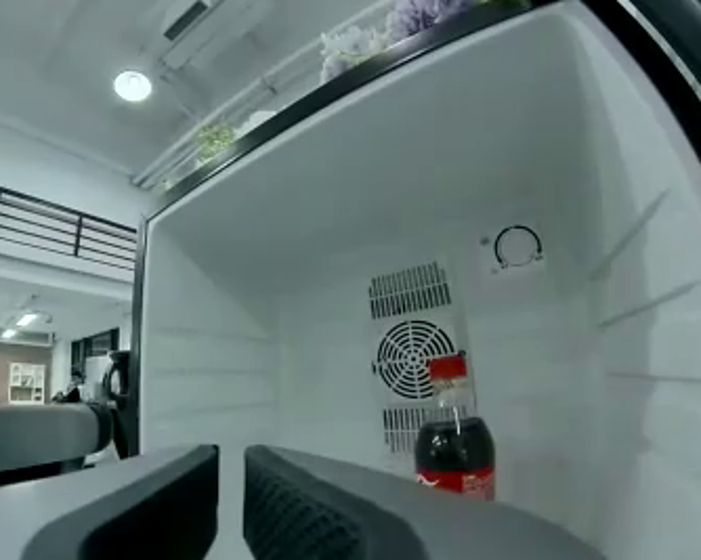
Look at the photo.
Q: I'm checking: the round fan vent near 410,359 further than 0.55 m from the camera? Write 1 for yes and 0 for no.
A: 0
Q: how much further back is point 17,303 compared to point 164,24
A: about 0.42 m
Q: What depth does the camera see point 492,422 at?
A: about 0.31 m
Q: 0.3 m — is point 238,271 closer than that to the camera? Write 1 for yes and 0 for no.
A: 0
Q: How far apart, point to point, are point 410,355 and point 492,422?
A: about 0.11 m
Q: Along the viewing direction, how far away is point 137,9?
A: about 2.54 m
